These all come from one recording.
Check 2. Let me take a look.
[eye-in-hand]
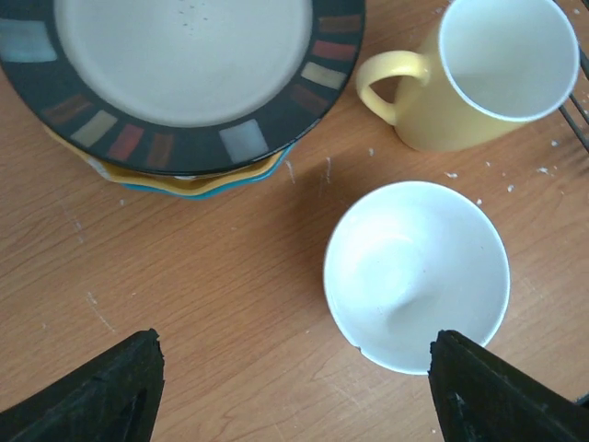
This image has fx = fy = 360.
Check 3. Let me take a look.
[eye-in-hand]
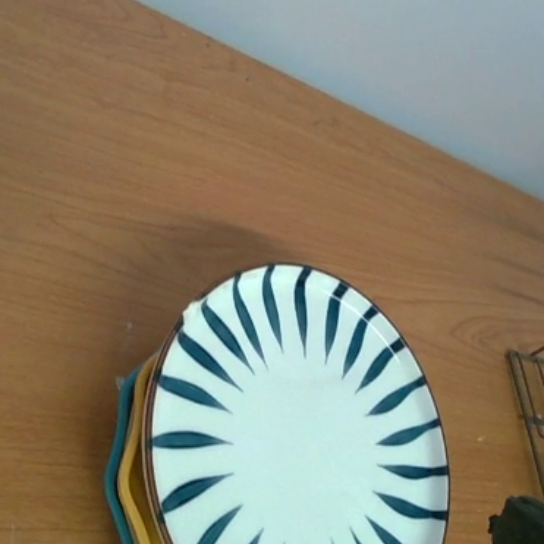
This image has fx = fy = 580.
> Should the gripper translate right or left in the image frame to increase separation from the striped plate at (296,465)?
Left
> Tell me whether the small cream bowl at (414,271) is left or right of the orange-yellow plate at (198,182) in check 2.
Right
